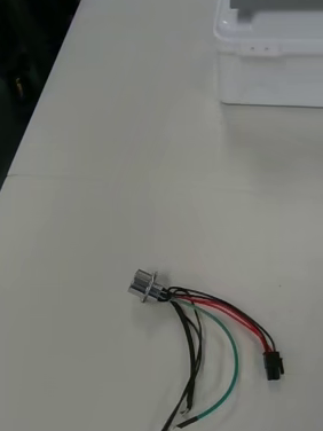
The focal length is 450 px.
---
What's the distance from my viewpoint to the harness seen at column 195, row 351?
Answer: about 42.9 cm
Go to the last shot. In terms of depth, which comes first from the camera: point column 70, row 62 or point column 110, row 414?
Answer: point column 110, row 414
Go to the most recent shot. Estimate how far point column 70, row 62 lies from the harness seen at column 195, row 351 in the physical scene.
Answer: about 48.9 cm
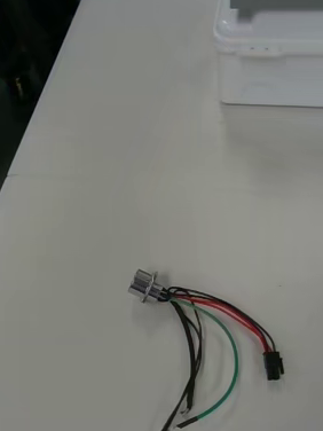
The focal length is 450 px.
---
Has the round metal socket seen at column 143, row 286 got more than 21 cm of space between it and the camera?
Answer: yes
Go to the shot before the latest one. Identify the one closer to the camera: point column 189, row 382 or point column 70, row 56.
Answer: point column 189, row 382
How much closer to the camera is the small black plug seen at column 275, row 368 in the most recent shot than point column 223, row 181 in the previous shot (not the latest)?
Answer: 14.3 cm
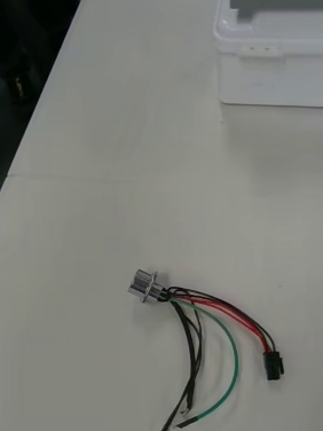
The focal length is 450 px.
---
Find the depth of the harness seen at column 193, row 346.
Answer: about 43.0 cm
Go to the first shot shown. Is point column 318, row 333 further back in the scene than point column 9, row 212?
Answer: no
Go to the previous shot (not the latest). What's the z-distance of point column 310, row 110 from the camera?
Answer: about 59.8 cm
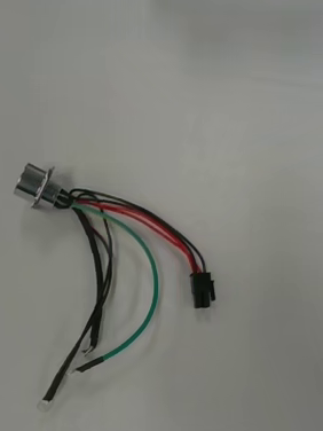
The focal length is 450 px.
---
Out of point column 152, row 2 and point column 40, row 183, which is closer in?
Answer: point column 40, row 183
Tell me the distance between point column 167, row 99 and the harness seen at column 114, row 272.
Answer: about 16.5 cm
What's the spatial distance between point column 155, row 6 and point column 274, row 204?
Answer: about 23.1 cm
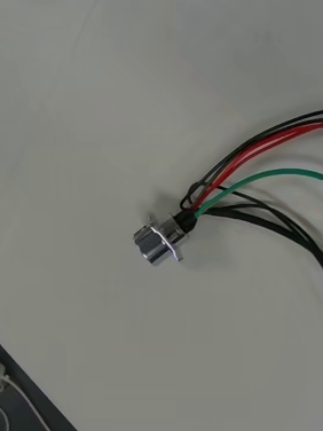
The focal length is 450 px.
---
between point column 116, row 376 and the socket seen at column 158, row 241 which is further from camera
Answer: point column 116, row 376
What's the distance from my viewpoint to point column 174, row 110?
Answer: about 30.3 cm
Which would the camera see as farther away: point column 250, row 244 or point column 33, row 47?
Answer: point column 33, row 47
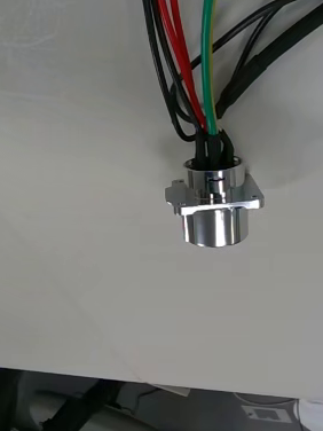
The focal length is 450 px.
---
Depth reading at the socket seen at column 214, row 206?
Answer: about 15.9 cm
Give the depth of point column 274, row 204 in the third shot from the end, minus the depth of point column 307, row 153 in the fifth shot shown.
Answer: 9.5 cm
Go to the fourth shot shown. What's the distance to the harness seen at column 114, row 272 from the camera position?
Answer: about 33.5 cm
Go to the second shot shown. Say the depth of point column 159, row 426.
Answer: about 39.3 cm
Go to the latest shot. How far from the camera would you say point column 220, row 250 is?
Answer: about 21.1 cm
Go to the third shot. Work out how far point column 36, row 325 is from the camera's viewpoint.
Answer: about 46.5 cm
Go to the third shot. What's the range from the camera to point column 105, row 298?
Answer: about 47.4 cm
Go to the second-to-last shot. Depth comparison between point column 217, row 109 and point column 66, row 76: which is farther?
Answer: point column 66, row 76
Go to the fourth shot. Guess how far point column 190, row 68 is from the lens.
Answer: about 42.3 cm
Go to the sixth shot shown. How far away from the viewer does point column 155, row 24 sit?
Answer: about 14.7 cm
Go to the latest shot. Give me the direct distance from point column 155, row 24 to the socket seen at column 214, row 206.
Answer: about 6.1 cm
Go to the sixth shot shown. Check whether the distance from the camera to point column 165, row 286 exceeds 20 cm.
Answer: yes
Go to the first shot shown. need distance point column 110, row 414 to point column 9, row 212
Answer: about 28.2 cm
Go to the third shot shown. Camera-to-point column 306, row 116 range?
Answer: about 59.3 cm
